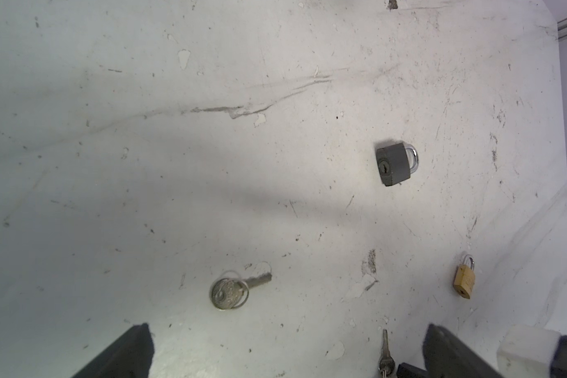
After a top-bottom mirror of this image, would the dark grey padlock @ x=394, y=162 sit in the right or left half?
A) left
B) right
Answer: B)
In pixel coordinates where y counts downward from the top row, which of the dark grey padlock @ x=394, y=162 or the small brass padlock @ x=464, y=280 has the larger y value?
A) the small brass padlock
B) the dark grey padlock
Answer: A)
